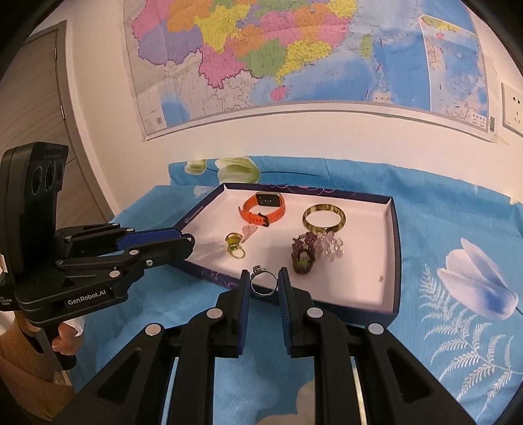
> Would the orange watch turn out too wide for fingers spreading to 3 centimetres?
Yes
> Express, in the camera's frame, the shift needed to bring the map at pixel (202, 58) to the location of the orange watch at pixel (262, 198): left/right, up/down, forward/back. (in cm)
13.3 centimetres right; 32.9 centimetres down; 1.2 centimetres forward
